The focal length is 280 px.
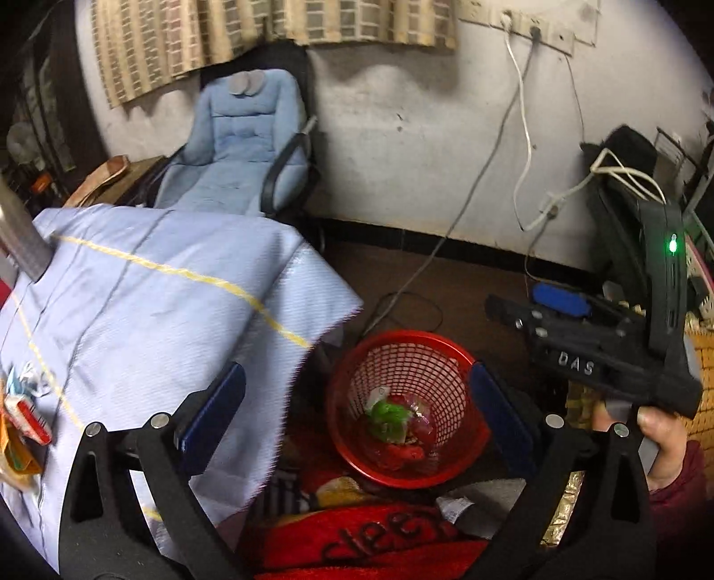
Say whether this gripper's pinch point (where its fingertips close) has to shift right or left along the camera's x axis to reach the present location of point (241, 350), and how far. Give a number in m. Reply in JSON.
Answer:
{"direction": "left", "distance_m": 0.072}

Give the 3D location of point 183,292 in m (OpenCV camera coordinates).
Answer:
(-0.121, 0.003, 0.165)

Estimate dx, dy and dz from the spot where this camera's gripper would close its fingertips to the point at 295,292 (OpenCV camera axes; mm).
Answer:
(-42, -32, 56)

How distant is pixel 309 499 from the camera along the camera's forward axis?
0.268 metres

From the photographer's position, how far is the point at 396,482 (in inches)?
9.93

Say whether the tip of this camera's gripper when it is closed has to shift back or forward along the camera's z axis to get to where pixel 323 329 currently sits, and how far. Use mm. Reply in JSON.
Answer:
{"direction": "forward", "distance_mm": 58}

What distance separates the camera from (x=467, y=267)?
3.961 ft

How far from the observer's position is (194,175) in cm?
82.4

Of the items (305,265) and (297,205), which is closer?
(305,265)

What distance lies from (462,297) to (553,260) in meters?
0.476

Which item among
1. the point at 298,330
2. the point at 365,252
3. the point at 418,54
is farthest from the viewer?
the point at 365,252

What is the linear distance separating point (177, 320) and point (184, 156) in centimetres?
94.3

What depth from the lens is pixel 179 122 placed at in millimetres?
840

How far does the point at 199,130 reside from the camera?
2.409 feet

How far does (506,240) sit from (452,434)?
0.916 meters

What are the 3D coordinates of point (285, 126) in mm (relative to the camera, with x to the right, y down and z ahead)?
(-211, -475, 693)

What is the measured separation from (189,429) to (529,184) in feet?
3.483

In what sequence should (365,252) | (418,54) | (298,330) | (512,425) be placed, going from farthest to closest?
1. (365,252)
2. (418,54)
3. (298,330)
4. (512,425)

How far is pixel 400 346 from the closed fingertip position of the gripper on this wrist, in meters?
0.274

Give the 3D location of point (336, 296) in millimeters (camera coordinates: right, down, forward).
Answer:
(-15, 5, 191)

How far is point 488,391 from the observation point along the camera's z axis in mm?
91

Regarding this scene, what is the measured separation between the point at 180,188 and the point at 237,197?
285 mm

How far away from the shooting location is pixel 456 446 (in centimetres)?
33.6

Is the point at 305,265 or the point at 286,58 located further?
the point at 286,58

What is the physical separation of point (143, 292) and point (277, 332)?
0.118m

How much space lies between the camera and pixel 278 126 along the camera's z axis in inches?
27.50
